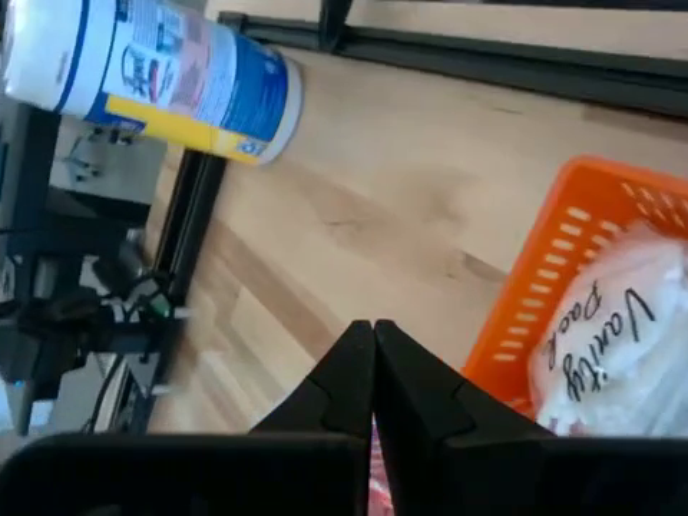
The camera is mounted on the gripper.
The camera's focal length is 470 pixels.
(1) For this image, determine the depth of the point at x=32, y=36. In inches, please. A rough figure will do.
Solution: approx. 11 inches
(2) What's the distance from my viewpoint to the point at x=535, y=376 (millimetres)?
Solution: approx. 199 millimetres
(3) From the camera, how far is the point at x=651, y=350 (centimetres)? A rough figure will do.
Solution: approx. 14 centimetres
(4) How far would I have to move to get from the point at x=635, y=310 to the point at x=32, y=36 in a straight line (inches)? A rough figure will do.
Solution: approx. 14 inches
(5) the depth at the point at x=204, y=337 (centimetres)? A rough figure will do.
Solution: approx. 51 centimetres
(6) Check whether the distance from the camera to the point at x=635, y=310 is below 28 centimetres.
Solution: yes
